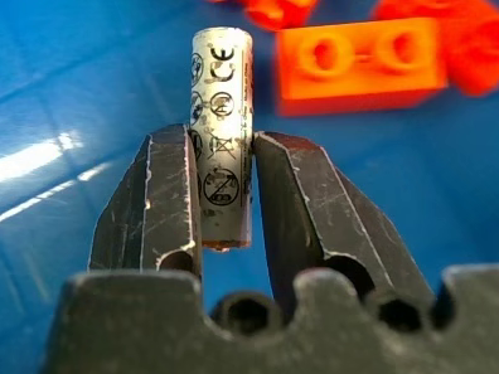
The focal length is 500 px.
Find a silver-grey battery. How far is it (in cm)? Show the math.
Pixel: (222, 115)
Edges: (221, 28), (221, 249)
Apparent size = 249 - 28 = 221 px
Real size: about 5.1 cm
Distance = focal length * real size / apparent size = 500 * 5.1 / 221 = 11.5 cm
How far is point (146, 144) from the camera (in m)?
0.100
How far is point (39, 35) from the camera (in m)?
0.137
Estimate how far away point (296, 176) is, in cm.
8.4
